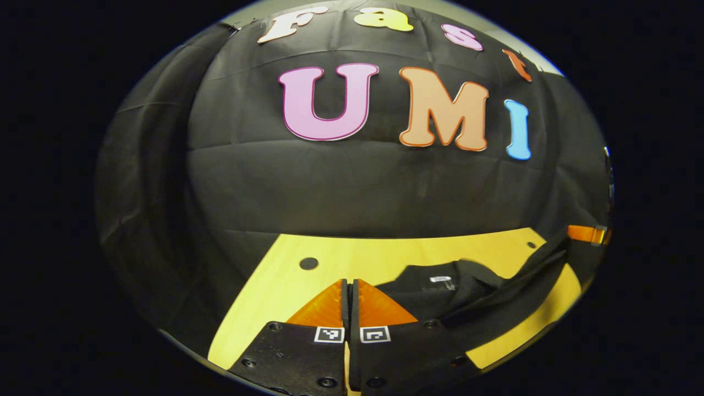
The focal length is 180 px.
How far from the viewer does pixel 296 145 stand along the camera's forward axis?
1.612 ft

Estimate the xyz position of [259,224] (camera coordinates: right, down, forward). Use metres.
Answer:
(-0.347, 0.104, 0.586)

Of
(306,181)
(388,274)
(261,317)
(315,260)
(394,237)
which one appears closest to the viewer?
(261,317)

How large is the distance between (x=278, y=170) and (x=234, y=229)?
35.7 centimetres

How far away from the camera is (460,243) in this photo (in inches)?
20.32

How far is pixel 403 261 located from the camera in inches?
17.98

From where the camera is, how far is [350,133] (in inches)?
18.77

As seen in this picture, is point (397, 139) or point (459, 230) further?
point (459, 230)

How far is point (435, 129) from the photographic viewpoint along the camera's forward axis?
0.45 m

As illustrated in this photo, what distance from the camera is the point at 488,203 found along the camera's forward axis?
53.2 centimetres

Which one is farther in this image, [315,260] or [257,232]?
[257,232]

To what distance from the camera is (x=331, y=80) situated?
41.1 cm

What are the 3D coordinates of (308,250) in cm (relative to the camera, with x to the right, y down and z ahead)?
(-13.7, 17.9, 51.4)

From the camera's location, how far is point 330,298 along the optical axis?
96 millimetres

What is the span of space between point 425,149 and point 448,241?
1.199ft

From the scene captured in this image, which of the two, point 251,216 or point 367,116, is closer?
point 367,116

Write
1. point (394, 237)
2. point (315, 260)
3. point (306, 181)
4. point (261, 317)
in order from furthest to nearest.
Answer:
point (394, 237) → point (306, 181) → point (315, 260) → point (261, 317)

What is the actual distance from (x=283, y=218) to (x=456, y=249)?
610mm

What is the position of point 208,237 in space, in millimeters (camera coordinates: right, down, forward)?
(-647, 192, 571)

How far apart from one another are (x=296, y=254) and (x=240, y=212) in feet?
0.99

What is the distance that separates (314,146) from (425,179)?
0.36m

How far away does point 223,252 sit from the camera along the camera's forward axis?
63.4 centimetres

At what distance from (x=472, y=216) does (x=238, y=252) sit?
100.9 cm
